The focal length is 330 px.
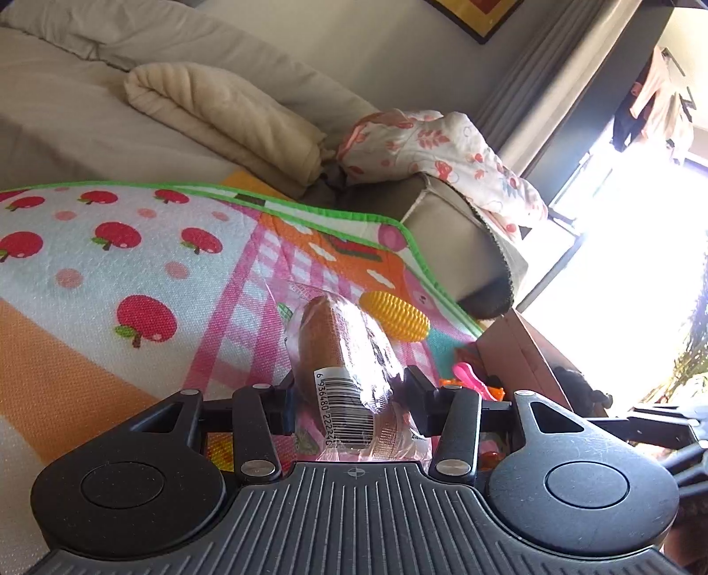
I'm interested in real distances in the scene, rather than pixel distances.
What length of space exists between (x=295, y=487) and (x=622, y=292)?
281.0cm

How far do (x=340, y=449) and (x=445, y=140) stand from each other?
0.54m

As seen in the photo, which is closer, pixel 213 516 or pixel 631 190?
pixel 213 516

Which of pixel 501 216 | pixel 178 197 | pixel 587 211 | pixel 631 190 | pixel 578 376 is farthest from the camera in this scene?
pixel 587 211

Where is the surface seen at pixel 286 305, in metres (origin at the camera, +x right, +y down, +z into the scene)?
(-0.046, 0.009, 0.221)

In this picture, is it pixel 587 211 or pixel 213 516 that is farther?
pixel 587 211

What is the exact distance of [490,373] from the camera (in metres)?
0.35

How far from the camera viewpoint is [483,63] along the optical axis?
1.01 metres

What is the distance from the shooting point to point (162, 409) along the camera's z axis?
77 millimetres

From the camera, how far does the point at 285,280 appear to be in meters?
0.24

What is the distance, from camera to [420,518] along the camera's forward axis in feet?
0.15

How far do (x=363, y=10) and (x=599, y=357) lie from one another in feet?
8.50

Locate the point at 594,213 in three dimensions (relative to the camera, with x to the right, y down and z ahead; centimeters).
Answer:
(212.3, -69.6, 230.5)

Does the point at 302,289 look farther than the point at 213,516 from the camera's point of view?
Yes

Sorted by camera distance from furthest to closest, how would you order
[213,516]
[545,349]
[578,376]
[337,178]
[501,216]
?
[337,178] → [501,216] → [545,349] → [578,376] → [213,516]

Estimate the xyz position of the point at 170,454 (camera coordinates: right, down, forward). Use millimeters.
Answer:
(-41, 36, 58)

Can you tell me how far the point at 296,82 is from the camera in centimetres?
83.0

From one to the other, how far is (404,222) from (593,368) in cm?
238.5

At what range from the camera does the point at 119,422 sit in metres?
0.09

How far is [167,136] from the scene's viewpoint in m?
0.47

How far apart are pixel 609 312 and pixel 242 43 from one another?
2.78 m

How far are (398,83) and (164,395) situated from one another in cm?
127.1

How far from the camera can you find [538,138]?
740 millimetres
